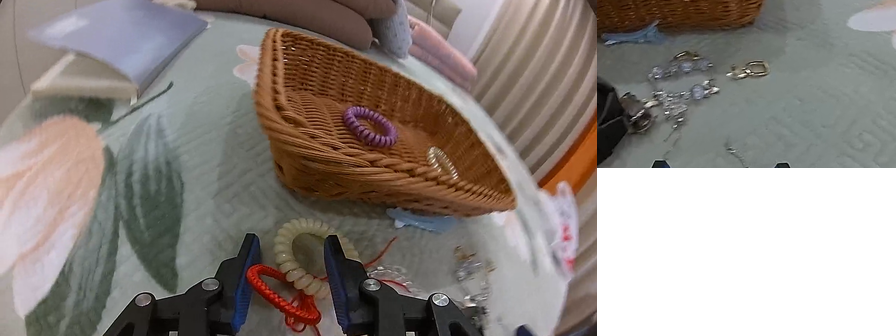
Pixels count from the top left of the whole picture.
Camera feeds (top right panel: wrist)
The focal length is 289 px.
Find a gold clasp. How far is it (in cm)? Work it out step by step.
Position in the image: (749, 70)
Endpoints: (728, 72), (768, 67)
Span in pixels = √((768 − 728)² + (72 − 67)²) = 40 px
True span ≈ 2.9 cm
Depth = focal length × true span / span in pixels = 289 × 2.9 / 40 = 21.0 cm
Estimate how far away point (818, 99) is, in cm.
17.4
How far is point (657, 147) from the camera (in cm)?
16.7
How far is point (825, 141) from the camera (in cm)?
15.0
